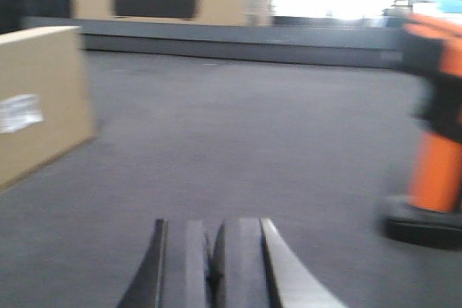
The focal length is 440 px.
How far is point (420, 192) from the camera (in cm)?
36.6
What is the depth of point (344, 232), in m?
0.387
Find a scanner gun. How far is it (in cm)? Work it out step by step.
Pixel: (447, 134)
Edges: (429, 246), (453, 21)
Span in the image = √((453 − 429)² + (246 − 21)²) = 226 px
True span ≈ 17.9 cm
Distance from the camera = focal length × true span ÷ span in the image = 440 × 17.9 ÷ 226 = 34.8 cm
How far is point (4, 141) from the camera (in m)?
0.481
